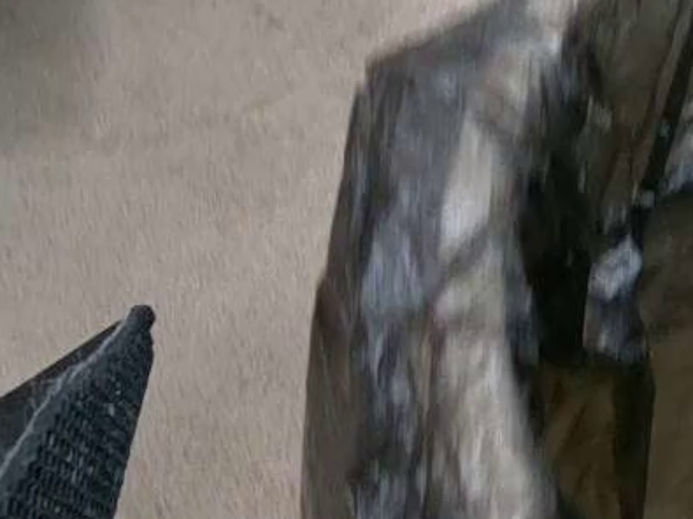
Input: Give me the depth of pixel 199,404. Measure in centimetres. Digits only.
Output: 41.5
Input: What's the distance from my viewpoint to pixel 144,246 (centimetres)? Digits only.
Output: 46.2
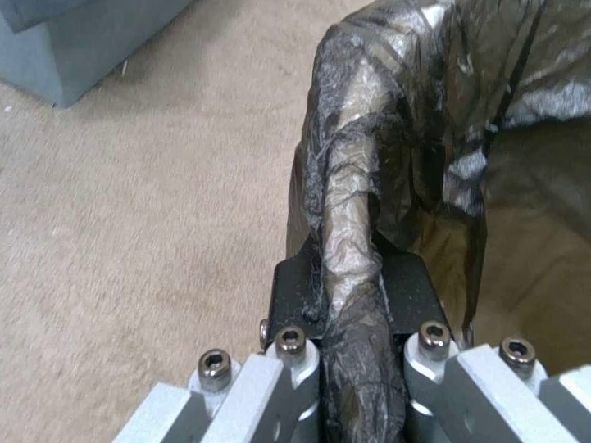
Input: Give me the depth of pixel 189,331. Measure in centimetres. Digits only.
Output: 33.1
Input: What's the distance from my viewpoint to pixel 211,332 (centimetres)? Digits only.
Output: 33.4
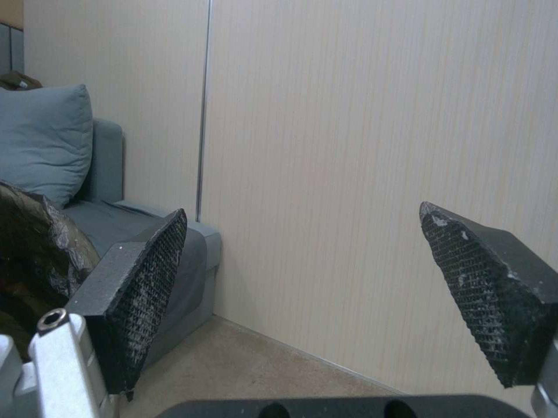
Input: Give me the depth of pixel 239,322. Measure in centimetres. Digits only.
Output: 109.8
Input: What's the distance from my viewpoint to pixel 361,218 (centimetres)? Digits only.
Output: 86.8
